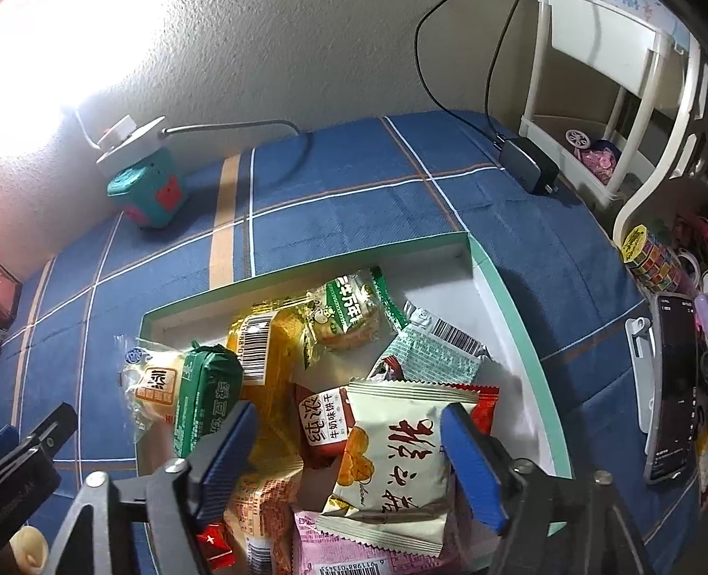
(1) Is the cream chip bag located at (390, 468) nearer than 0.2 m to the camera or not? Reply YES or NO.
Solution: YES
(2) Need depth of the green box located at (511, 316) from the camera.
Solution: 19.4 cm
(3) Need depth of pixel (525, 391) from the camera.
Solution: 18.0 cm
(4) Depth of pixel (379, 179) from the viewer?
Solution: 32.1 cm
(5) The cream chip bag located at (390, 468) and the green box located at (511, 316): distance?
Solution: 13.8 cm
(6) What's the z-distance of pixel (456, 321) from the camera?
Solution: 22.1 cm
